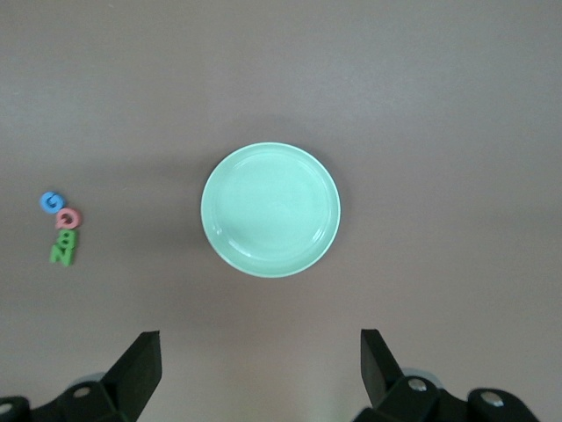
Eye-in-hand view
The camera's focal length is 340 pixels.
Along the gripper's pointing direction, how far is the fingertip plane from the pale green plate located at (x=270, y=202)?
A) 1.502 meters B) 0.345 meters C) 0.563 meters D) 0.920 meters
B)
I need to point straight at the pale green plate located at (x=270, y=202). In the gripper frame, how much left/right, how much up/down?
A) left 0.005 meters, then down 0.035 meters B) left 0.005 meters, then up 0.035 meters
B)
